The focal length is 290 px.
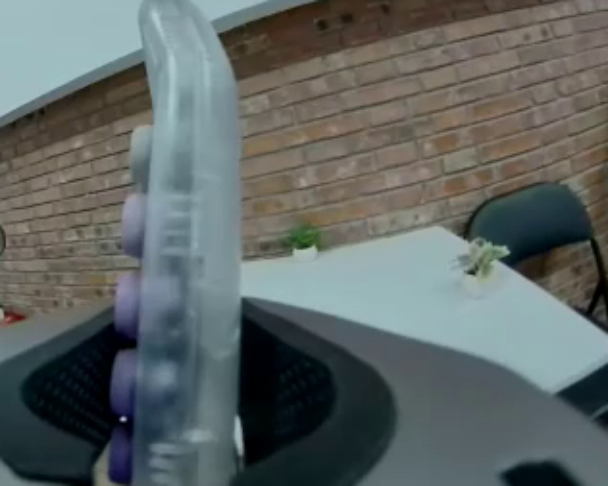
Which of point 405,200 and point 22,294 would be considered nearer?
point 405,200

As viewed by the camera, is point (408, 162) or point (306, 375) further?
point (408, 162)

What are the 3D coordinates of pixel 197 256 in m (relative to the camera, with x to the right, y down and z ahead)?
(-0.030, 0.005, 0.081)

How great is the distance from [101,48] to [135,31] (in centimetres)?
12.1

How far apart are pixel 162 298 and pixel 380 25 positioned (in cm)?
89.5

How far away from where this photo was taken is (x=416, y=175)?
2.699 feet

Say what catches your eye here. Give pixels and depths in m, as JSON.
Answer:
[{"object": "calculator", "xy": [177, 244], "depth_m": 0.078}, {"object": "table", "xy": [433, 291], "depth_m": 0.578}]

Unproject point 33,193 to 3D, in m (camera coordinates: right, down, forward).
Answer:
(-1.028, -0.134, 0.794)

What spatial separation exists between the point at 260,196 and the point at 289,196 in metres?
0.081

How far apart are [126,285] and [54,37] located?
0.981m

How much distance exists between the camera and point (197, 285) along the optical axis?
0.265ft

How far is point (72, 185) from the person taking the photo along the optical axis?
31.18 inches

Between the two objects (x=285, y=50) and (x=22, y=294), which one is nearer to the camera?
(x=285, y=50)

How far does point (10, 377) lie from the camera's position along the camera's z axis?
0.141 ft

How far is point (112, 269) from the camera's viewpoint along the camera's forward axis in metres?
0.891

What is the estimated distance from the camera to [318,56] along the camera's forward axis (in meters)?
0.711

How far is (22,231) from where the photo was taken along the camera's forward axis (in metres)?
0.844

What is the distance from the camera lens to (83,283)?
0.909 metres
